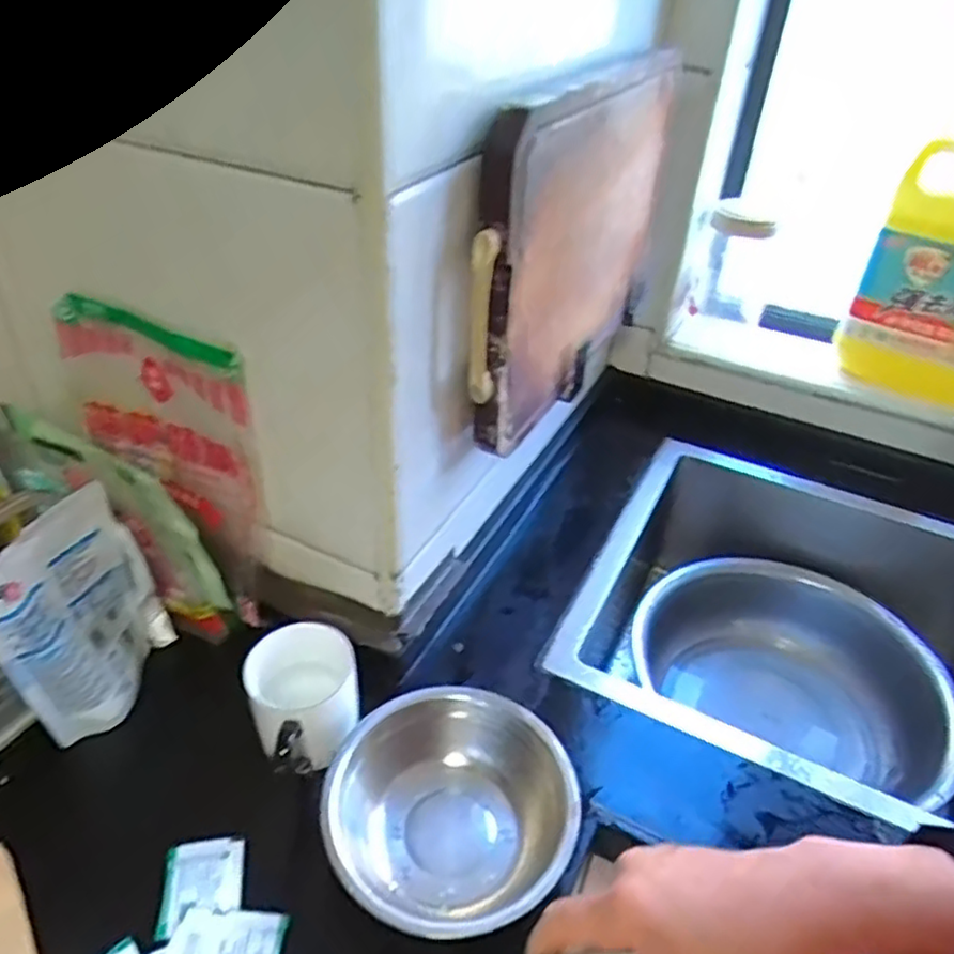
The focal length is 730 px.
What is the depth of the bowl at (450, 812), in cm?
51.6
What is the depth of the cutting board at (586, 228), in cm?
63.4
